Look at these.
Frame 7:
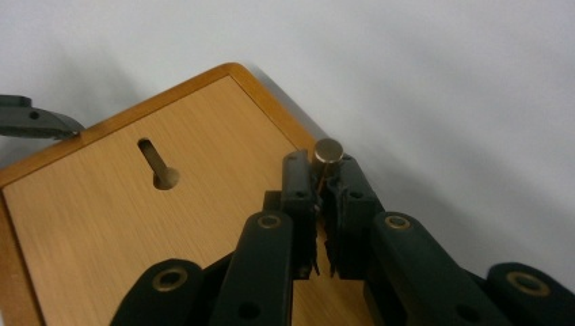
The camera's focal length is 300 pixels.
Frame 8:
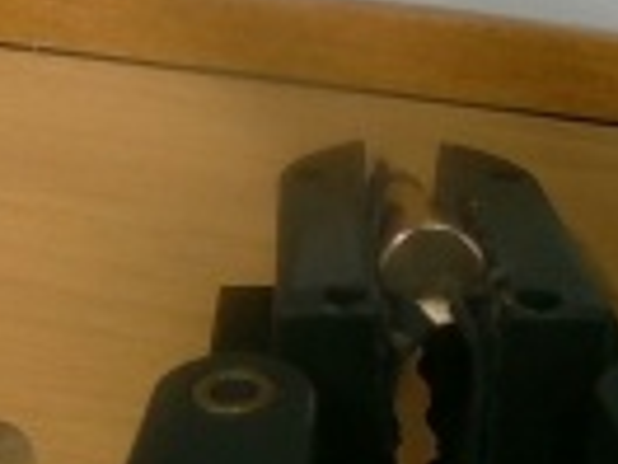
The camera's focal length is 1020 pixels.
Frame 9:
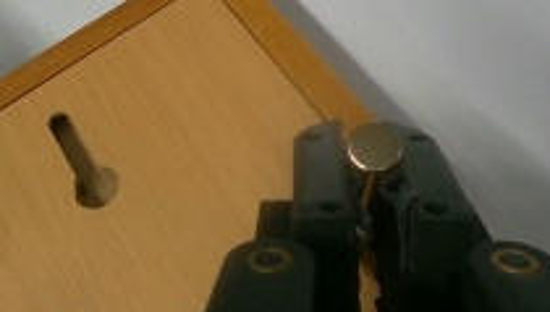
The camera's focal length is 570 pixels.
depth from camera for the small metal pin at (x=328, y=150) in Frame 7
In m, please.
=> 0.085 m
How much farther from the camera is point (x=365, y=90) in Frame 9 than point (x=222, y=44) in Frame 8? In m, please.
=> 0.033 m
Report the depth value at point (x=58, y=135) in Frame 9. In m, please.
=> 0.125 m
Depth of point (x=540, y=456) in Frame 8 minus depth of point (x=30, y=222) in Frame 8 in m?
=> -0.039 m
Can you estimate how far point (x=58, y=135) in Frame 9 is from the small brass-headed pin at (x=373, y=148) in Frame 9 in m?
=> 0.073 m
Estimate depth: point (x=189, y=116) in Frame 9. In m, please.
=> 0.121 m
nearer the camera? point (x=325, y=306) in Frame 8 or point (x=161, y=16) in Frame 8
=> Point (x=325, y=306) in Frame 8
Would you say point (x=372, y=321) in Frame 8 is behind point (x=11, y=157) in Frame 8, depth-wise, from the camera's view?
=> No
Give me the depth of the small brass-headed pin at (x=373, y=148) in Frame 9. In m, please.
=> 0.087 m
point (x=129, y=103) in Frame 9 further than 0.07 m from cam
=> Yes
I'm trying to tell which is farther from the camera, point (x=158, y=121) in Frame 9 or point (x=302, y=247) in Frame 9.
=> Point (x=158, y=121) in Frame 9
